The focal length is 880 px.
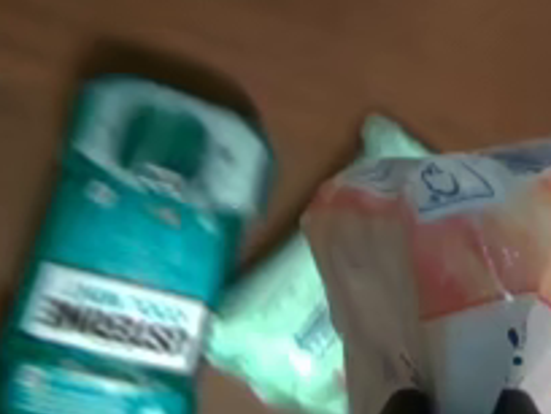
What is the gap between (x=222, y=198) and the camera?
0.339 m

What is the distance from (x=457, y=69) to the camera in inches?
16.24

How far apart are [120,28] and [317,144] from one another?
0.094 meters

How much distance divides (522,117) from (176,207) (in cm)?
18.6

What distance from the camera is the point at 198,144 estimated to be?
1.107 feet

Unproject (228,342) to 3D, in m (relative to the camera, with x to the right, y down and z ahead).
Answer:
(-0.016, 0.051, 0.353)

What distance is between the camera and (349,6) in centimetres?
39.6

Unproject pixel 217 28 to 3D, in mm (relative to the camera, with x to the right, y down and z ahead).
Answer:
(-23, -76, 377)

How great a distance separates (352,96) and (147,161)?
0.107 m

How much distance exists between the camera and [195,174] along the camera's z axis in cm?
33.6

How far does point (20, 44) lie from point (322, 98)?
0.404ft

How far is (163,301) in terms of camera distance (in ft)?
1.083

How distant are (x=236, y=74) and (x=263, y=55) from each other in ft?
0.049

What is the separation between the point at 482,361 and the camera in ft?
0.290

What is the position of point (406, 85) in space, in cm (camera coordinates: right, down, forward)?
(6.1, -5.7, 40.4)

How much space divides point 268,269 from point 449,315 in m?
0.266

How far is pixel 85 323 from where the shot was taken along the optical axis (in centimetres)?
32.2

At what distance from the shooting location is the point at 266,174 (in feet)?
1.151
